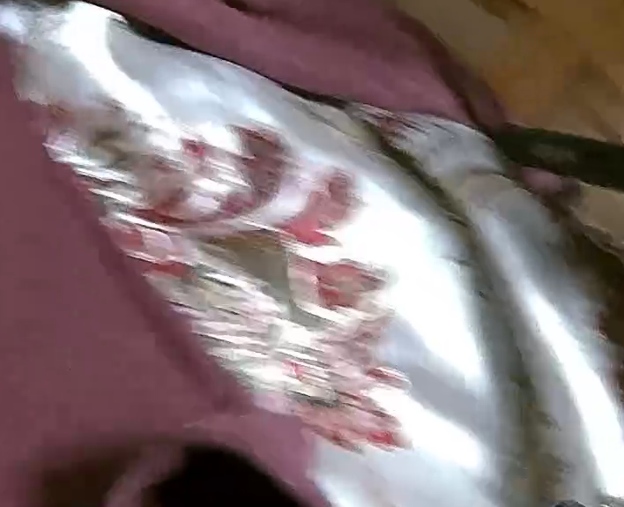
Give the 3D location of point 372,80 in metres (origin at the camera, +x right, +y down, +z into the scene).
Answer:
(0.033, -0.098, 0.365)

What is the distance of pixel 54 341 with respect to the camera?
7.00 inches

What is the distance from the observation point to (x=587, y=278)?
278 millimetres

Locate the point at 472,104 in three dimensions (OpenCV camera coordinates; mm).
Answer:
(103, -99, 417)

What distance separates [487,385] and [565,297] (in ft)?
0.164

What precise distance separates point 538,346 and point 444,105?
0.625 feet

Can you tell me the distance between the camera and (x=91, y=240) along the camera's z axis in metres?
0.215

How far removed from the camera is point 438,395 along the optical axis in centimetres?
25.4

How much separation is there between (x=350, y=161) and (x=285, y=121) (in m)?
0.035

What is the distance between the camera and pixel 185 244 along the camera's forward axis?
0.803 ft

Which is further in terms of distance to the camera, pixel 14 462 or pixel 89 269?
pixel 89 269

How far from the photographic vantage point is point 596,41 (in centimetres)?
40.2

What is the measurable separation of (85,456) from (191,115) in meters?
0.152

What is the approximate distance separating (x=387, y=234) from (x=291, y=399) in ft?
0.266

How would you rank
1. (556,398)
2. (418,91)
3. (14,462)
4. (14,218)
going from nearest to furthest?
1. (14,462)
2. (14,218)
3. (556,398)
4. (418,91)

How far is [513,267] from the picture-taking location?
10.25 inches

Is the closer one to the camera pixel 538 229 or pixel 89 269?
pixel 89 269

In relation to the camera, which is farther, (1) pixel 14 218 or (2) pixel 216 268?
(2) pixel 216 268

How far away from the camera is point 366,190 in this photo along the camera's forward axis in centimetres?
27.5

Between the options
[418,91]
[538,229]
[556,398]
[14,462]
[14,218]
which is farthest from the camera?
[418,91]

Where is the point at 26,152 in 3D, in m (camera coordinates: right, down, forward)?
(-0.102, -0.039, 0.222)

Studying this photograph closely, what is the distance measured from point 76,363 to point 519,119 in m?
0.366

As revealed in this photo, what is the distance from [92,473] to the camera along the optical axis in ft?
0.512
